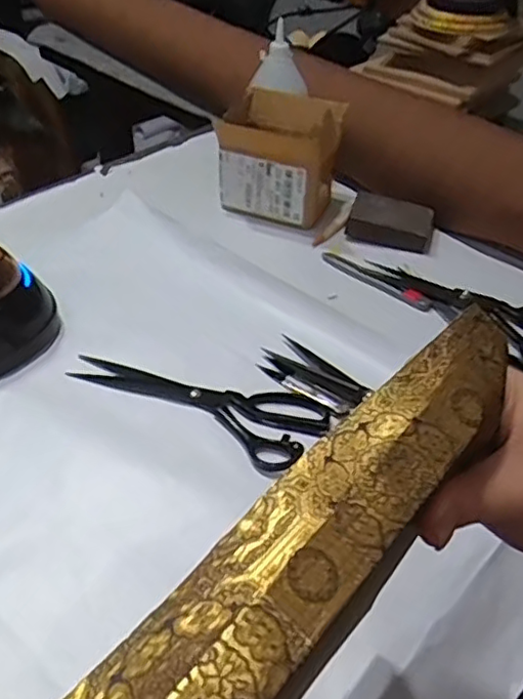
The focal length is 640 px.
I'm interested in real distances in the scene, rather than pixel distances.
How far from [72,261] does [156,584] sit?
42.6 cm

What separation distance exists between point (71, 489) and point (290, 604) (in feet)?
1.159

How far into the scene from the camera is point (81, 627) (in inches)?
16.33

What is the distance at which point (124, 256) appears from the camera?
0.740 m

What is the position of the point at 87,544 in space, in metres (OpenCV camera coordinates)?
(-0.127, 0.143, 0.461)

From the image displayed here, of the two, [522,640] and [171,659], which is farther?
[522,640]

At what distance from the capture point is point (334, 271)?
0.729 m

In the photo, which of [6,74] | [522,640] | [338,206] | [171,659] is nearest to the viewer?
[171,659]

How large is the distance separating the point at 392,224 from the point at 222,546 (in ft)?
2.037

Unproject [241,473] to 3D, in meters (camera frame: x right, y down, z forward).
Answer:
(-0.017, 0.101, 0.517)

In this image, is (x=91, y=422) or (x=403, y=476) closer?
(x=403, y=476)

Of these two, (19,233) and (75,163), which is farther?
(75,163)

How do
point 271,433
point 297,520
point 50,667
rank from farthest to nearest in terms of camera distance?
point 271,433 > point 50,667 > point 297,520

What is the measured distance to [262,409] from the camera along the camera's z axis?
563 mm

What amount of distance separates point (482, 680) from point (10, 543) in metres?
0.340

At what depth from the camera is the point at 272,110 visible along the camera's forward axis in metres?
0.788

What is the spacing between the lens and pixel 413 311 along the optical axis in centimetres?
67.7

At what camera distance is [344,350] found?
0.616 metres

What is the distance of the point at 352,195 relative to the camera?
84.3 cm

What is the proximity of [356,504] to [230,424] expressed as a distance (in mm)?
353

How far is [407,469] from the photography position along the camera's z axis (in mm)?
219

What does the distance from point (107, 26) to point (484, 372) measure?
1.148 metres

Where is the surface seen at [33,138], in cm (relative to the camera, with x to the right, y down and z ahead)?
(-69.4, -63.9, 193.3)
